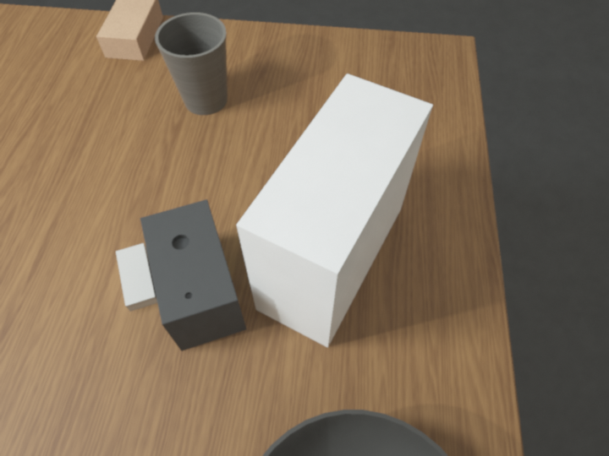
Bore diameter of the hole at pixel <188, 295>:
0.6 centimetres
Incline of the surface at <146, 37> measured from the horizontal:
90°
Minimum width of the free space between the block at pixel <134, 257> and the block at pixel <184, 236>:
1.0 centimetres
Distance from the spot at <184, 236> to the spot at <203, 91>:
20.0 centimetres
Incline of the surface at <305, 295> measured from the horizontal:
90°
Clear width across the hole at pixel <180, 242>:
1.4 centimetres
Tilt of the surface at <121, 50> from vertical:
0°
